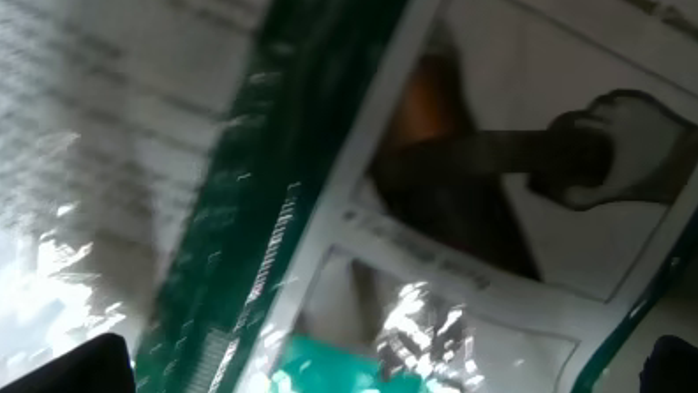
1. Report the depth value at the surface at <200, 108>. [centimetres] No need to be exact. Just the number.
10
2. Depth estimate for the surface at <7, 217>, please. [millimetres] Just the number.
107
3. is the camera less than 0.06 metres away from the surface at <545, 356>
no
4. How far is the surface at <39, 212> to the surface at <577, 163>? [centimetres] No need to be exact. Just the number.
9
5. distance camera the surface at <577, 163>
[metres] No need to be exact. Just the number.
0.09
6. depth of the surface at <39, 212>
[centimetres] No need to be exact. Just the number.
11
